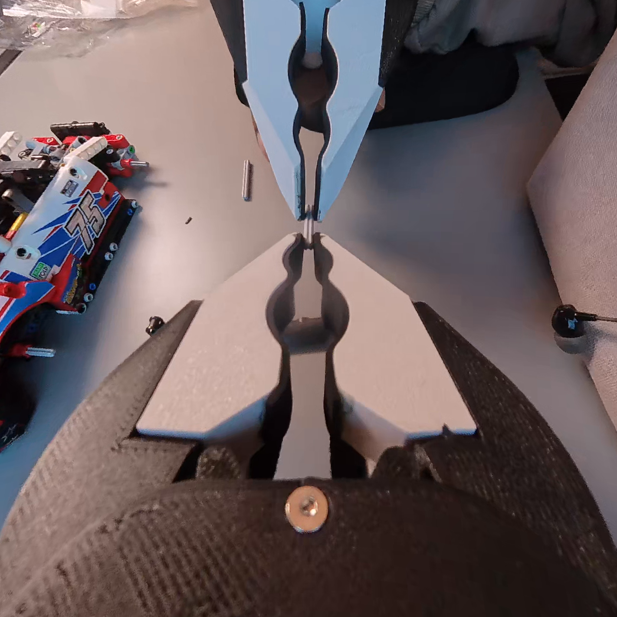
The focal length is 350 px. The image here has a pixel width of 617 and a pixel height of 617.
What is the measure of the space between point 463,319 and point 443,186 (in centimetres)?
9.9

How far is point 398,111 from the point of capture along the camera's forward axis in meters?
0.253

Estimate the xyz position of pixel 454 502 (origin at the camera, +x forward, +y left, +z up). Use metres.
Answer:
(0.055, -0.021, -0.027)

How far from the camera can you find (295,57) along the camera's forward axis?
0.479 feet

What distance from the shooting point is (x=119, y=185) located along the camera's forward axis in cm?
27.9

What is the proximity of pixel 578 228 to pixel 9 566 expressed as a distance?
0.222 metres

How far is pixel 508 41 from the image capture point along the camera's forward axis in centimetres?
25.3

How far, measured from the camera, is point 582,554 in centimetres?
5.3

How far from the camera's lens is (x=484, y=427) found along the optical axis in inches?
2.68

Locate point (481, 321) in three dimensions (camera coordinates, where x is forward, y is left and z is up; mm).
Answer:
(189, -93, -5)

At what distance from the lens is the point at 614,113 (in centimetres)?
15.3

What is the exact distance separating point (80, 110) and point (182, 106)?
0.116 m

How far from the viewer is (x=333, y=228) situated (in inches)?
9.04

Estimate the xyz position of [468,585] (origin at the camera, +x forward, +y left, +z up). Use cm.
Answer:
(4.7, -2.0, -3.3)

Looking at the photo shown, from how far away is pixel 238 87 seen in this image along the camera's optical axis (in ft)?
0.961

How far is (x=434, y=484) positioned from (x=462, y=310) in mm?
153
